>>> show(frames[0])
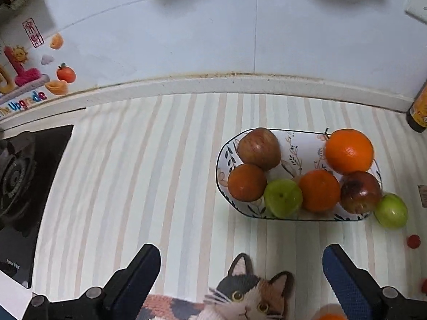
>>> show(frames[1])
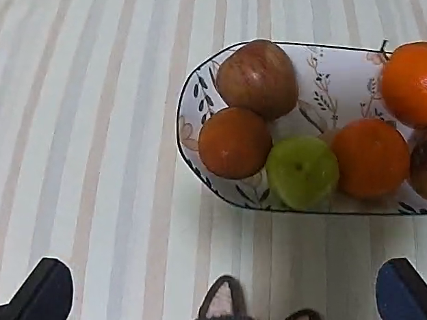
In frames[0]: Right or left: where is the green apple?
right

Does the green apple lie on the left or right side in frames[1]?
right

